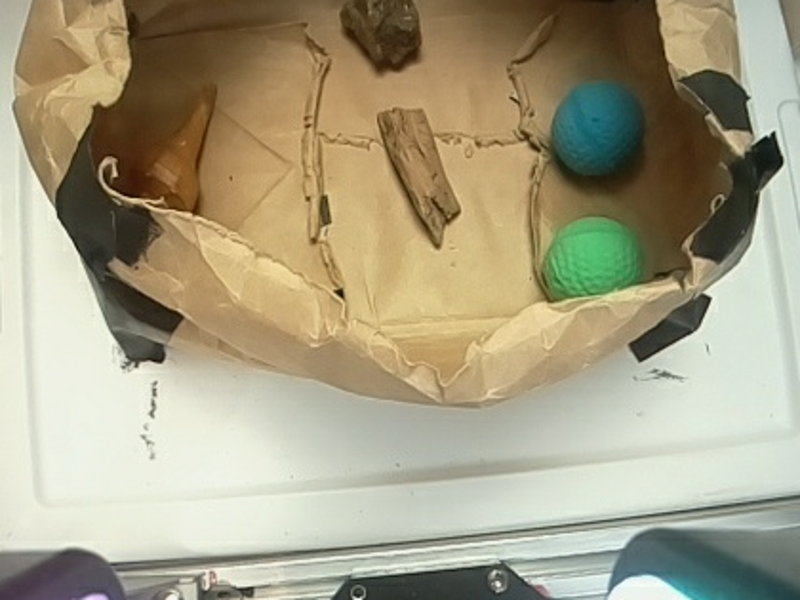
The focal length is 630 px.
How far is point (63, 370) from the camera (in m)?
0.298
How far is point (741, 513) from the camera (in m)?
0.283
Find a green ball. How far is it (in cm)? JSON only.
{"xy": [593, 258], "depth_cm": 25.3}
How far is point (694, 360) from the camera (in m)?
0.289
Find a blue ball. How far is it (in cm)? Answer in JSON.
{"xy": [597, 130], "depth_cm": 27.1}
